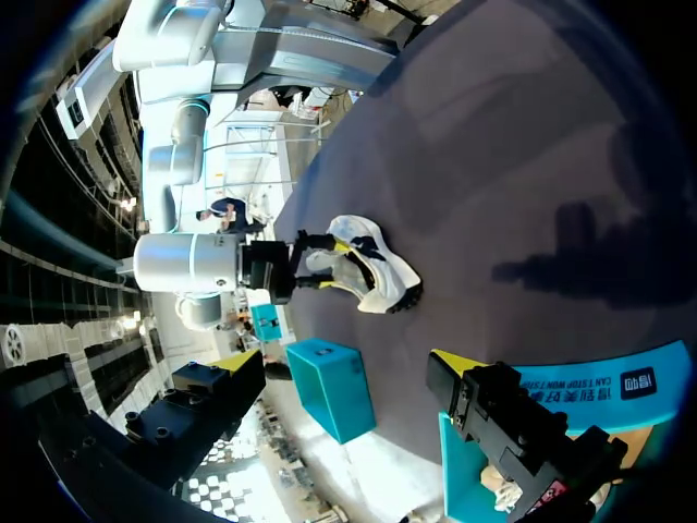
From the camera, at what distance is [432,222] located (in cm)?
38.0

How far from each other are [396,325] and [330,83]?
90.0cm

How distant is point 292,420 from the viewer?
5.46 meters

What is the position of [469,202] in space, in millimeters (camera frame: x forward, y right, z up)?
(311, 190, 100)

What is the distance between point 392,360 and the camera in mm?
525

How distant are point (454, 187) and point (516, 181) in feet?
0.36

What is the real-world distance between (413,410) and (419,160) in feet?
1.83

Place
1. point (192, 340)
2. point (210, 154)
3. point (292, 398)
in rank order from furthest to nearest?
1. point (192, 340)
2. point (292, 398)
3. point (210, 154)

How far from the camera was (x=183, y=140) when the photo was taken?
0.45m

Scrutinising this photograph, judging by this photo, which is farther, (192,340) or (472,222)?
(192,340)

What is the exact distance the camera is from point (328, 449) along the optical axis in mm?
3686

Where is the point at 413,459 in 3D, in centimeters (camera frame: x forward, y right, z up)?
(161.7, 65.8, -191.0)

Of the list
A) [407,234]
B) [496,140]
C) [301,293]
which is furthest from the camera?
[301,293]

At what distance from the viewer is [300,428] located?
5.11 m

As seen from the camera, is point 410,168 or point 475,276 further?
point 410,168

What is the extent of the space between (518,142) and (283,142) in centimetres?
353.2

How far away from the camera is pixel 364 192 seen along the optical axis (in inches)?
20.91

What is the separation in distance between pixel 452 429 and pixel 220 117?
1045 millimetres

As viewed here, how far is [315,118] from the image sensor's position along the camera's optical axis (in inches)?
87.77

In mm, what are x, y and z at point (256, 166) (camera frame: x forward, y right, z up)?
(3799, -1697, 1884)

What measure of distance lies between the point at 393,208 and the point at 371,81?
0.64 m

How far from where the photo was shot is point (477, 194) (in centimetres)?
29.6

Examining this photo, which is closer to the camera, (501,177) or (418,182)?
(501,177)
